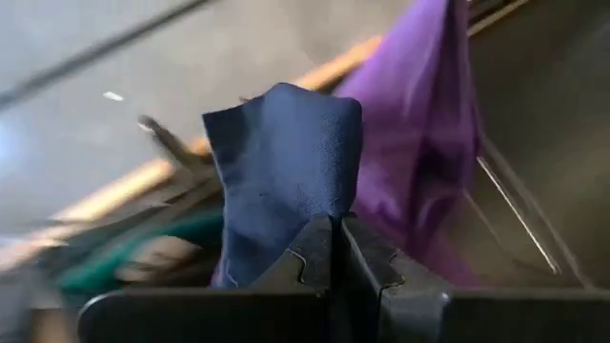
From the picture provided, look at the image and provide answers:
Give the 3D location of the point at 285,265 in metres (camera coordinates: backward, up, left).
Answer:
(-0.066, -0.020, 0.005)

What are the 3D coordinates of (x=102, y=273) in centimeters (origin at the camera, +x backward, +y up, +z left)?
(-19.8, -6.5, 13.3)

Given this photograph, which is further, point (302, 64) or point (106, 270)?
point (302, 64)

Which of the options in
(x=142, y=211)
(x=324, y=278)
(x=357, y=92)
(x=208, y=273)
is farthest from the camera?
(x=142, y=211)

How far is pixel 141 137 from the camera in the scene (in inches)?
51.79

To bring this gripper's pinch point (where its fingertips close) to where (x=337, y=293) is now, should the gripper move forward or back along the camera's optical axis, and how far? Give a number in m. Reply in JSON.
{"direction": "back", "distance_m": 0.022}

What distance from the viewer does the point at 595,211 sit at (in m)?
0.240

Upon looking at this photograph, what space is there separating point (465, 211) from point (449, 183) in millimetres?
102

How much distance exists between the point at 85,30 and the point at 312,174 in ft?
6.150

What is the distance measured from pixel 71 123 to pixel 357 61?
1.545 metres

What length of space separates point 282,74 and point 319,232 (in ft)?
4.506

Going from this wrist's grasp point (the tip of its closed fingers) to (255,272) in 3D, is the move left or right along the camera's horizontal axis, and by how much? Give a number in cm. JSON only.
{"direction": "left", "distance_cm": 3.2}

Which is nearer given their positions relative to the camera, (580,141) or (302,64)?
(580,141)

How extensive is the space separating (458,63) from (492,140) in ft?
0.516

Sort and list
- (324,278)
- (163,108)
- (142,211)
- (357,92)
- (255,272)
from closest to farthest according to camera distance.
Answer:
(324,278) < (255,272) < (357,92) < (142,211) < (163,108)

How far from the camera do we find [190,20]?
1533 mm

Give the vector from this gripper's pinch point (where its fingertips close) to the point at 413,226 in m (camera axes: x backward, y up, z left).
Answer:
(-0.055, -0.009, -0.046)

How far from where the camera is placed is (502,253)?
23.6 cm

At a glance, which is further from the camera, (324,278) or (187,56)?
(187,56)

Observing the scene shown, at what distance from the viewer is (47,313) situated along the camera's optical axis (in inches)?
8.26

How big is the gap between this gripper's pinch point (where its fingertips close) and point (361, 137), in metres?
0.039

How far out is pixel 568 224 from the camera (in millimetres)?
239

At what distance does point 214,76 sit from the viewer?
4.591ft

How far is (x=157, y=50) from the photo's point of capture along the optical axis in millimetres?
1479

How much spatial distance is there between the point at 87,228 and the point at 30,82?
174.8 cm

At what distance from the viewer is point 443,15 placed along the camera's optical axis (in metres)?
0.132

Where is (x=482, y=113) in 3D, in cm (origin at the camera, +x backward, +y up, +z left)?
(-27.8, 5.5, -15.9)
